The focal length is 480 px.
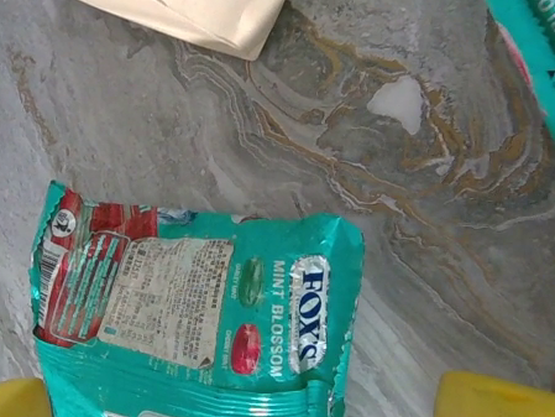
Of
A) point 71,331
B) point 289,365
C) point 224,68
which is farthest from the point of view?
point 224,68

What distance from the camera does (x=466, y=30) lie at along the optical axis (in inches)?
6.81

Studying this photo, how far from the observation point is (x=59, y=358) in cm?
19.1

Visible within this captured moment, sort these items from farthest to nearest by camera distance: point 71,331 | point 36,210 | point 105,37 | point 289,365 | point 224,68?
point 36,210, point 105,37, point 224,68, point 71,331, point 289,365

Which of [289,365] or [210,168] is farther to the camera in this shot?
[210,168]

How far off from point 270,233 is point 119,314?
71mm

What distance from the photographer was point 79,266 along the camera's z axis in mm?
197

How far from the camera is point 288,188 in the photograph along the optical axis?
202mm

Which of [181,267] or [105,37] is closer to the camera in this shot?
[181,267]

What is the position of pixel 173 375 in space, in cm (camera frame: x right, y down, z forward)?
(-3.9, 6.2, 17.7)

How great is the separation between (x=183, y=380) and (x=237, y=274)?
44 mm

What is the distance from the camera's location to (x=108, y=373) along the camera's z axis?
0.184m

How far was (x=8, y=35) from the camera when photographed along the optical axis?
273 mm

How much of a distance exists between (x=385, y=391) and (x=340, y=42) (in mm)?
136

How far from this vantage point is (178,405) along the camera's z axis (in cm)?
17.5

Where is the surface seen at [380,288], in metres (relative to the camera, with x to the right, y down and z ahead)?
(0.039, 0.031, 0.187)

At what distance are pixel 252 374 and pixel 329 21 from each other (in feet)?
0.450

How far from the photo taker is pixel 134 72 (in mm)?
234

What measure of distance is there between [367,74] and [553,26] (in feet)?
0.209

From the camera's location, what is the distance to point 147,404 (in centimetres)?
17.8

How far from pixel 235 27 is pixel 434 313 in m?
0.128

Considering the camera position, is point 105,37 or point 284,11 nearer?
point 284,11

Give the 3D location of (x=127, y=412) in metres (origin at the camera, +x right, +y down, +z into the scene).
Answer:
(-0.058, 0.079, 0.181)
